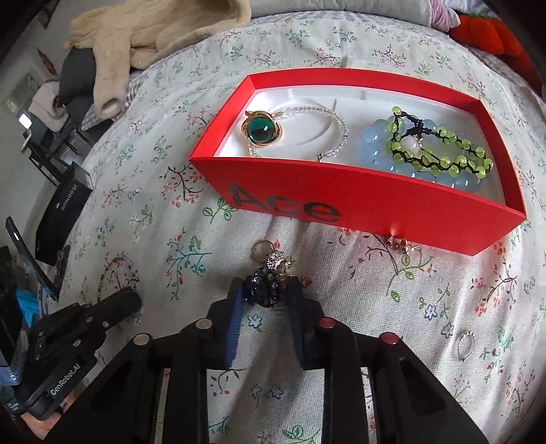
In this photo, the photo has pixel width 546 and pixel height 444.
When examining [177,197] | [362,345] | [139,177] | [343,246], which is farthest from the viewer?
[139,177]

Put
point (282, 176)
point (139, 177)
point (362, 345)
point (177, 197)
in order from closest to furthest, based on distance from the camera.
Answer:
point (362, 345) → point (282, 176) → point (177, 197) → point (139, 177)

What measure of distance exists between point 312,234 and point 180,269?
0.099 m

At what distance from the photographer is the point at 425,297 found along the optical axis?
0.089 metres

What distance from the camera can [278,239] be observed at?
13.7 cm

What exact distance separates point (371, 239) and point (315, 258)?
1.40 inches

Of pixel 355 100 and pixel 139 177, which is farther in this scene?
pixel 139 177

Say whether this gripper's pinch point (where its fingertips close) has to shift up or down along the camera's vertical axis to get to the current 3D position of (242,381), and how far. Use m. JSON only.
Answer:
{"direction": "down", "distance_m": 0.054}

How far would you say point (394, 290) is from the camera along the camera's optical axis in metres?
0.096

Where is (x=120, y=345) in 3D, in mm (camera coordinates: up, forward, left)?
(-99, 128, 127)

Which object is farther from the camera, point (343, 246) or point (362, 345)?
point (343, 246)

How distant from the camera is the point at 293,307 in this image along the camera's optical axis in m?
0.093

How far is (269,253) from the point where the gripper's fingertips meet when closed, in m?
0.023

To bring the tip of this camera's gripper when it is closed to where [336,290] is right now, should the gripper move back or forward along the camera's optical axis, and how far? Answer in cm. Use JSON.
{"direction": "back", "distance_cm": 2.3}

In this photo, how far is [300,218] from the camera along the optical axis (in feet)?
0.435

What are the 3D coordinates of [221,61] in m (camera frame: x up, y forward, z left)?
(0.353, 0.324, 0.095)

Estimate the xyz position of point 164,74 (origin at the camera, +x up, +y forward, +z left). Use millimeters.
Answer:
(421, 397, 277)

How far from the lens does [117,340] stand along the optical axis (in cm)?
13.1

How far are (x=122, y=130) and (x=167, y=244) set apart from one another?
1.052ft

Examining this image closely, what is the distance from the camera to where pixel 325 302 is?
106 mm

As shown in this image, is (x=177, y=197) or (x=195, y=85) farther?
(x=195, y=85)

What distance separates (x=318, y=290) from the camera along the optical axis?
111 mm

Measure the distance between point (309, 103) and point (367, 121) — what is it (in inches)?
1.75

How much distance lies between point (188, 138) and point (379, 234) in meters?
0.213

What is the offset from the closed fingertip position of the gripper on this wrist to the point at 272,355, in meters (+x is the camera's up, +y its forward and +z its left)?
(-0.034, -0.025, -0.002)

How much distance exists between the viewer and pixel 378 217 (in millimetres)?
96

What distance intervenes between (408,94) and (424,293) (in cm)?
12.7
